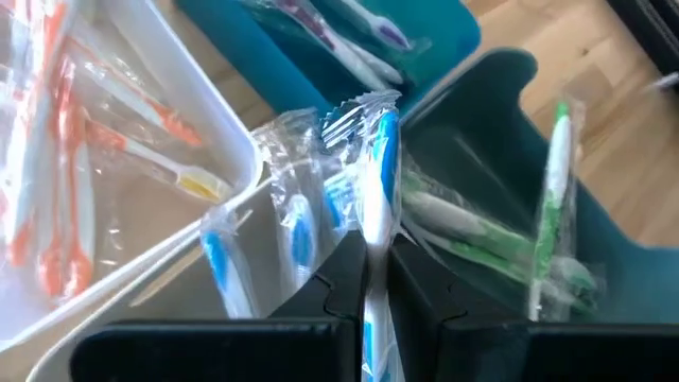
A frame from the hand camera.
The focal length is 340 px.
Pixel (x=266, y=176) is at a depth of 13.2 centimetres.
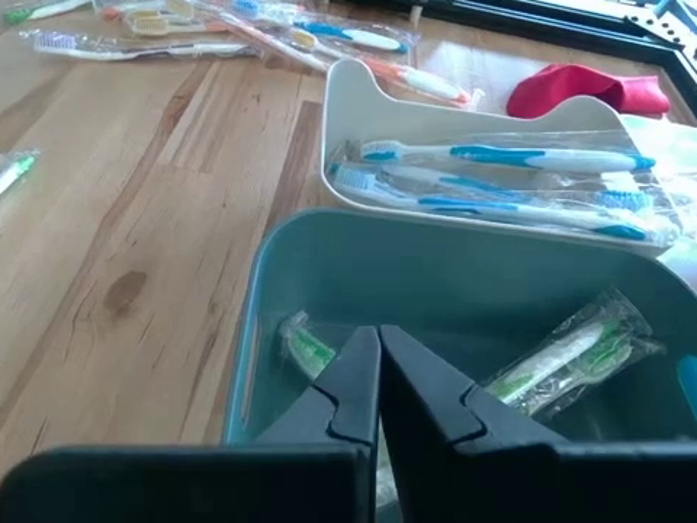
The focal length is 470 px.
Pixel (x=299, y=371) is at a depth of 23.2 centimetres.
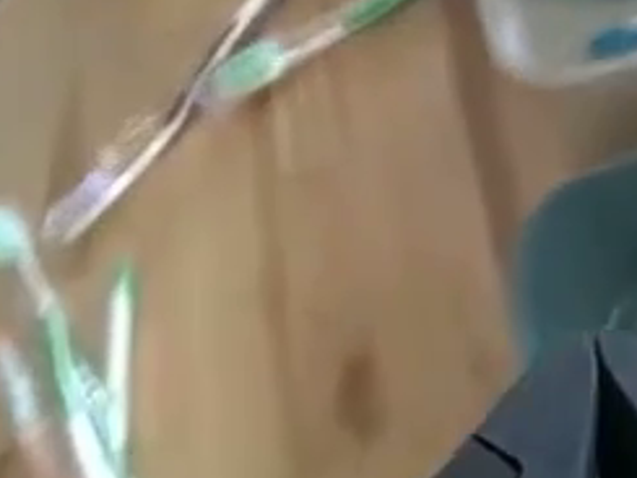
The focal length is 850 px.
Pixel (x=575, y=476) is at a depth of 6.4 centimetres.
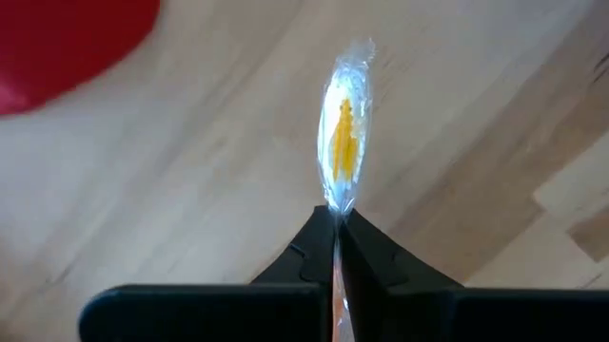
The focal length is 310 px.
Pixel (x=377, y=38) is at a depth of 10.2 centimetres.
